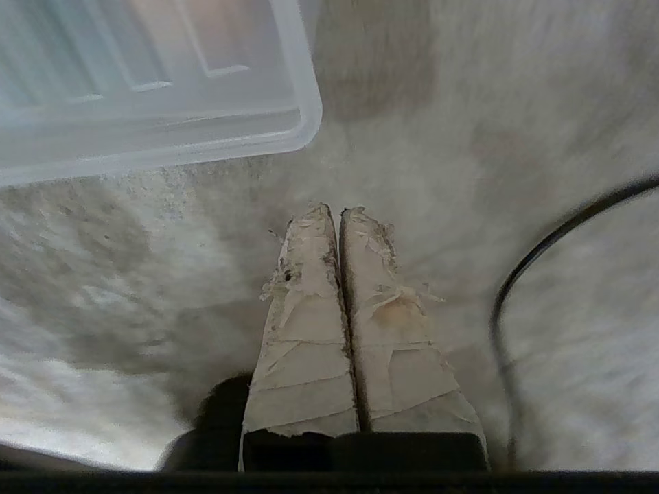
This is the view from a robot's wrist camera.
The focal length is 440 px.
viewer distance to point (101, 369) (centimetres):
55.0
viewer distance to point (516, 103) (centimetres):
22.8
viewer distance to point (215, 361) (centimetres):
47.0
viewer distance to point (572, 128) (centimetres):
23.1
